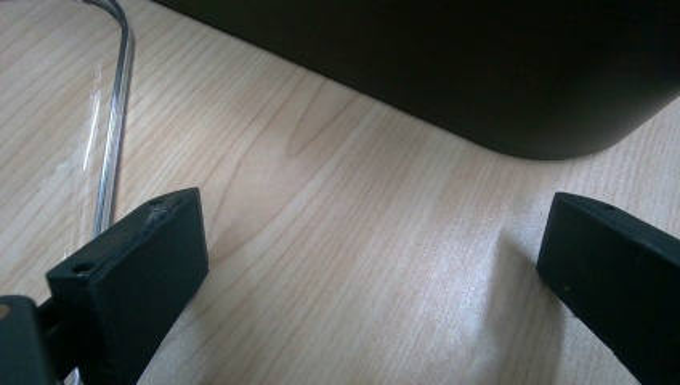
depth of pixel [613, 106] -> 8.4 cm
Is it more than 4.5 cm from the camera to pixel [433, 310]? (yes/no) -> yes
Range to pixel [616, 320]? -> 6.6 cm
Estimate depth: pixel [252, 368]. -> 8.5 cm
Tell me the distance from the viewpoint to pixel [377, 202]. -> 10.3 cm
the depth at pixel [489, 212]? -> 10.2 cm
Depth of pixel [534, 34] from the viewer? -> 7.4 cm
